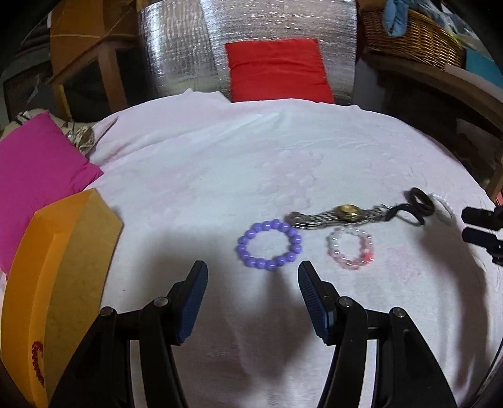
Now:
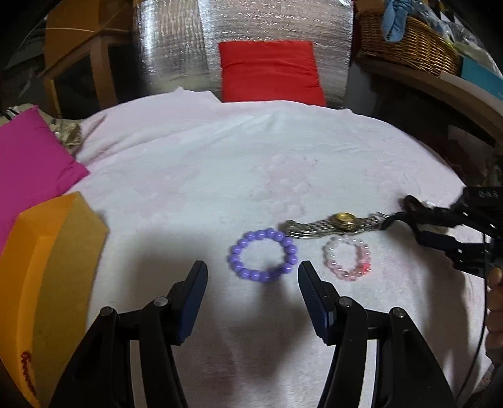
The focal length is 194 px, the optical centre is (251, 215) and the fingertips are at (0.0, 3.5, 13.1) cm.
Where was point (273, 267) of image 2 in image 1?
[278, 255]
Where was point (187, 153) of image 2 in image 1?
[196, 152]
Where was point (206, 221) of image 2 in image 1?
[215, 214]
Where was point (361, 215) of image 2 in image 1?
[365, 207]
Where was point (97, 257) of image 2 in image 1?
[112, 249]
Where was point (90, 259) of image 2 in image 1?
[104, 251]
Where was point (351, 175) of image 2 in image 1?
[356, 169]
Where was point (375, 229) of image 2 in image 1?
[379, 220]
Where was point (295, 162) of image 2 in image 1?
[301, 157]
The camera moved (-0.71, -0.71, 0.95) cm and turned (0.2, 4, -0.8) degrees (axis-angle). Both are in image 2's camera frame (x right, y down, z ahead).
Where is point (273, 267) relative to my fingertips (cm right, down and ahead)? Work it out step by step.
Match in image 1: (278, 255)
Lens distortion: too large to triangulate
Depth by eye ≈ 15.9 cm
Right of the camera ≈ 1.9 cm
Down from the camera ≈ 4.4 cm
Offset = (right, down, depth) − fingertips = (1.9, 4.4, 15.9) − (0.0, 3.5, 13.1) = (1.9, 0.9, 2.8) cm
If I closed now, would that point be between the fingertips? no
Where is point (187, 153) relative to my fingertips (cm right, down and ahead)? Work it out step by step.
Match in image 1: (196, 152)
Lens distortion: small
Without the rotation = (196, 152) rotated by (-0.2, -4, 0.8) degrees = (182, 150)
Shift in x = 182 − 187 = -5 px, too small to triangulate
Depth by eye ≈ 30.6 cm
Right of the camera ≈ -10.9 cm
Down from the camera ≈ -10.6 cm
Offset = (right, down, depth) − fingertips = (-10.9, -10.6, 30.6) − (0.0, 3.5, 13.1) = (-10.9, -14.1, 17.5) cm
If I closed now, would that point be between the fingertips? no
